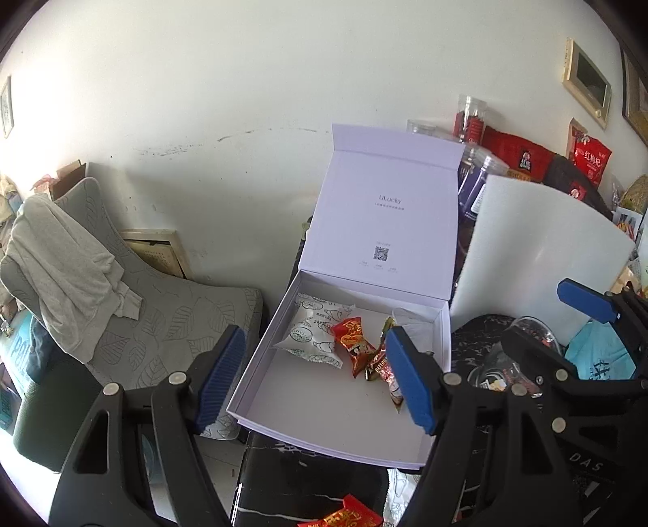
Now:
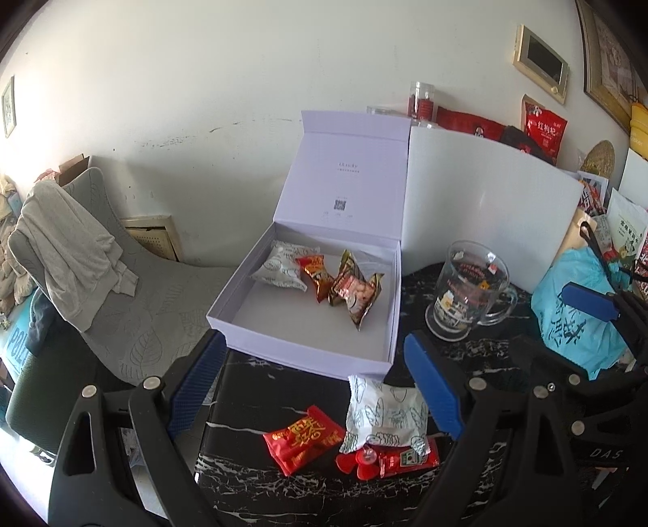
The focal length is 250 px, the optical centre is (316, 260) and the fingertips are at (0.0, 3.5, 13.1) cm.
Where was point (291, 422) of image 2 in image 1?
[327, 514]
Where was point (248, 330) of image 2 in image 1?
[273, 430]
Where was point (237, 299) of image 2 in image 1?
[259, 375]
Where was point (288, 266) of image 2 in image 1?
[320, 338]
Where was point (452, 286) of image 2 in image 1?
[507, 376]
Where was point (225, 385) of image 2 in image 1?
[251, 470]
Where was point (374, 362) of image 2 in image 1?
[416, 464]
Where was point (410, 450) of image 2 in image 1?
out of view
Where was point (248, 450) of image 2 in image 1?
out of view
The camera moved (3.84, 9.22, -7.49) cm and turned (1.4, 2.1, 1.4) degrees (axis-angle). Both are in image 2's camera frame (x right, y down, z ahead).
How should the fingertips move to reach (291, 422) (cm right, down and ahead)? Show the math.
Same point in image 1: (327, 514)
Lens distortion: too large to triangulate
Depth: about 23.6 cm
Right of the camera: about -2.8 cm
Down from the camera: about 18.1 cm
From the fingertips = (right, down, depth) - fingertips = (-2.8, 18.1, 23.6) - (0.0, 3.5, 13.1) = (-2.8, 14.6, 10.5) cm
Between the fingers? no
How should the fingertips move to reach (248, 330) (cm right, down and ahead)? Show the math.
Same point in image 1: (273, 430)
Lens distortion: too large to triangulate
Depth: about 26.4 cm
Right of the camera: about -7.7 cm
Down from the camera: about 7.9 cm
From the fingertips = (right, down, depth) - fingertips = (-7.7, 7.9, 26.4) - (0.0, 3.5, 13.1) = (-7.7, 4.4, 13.3) cm
Between the fingers? no
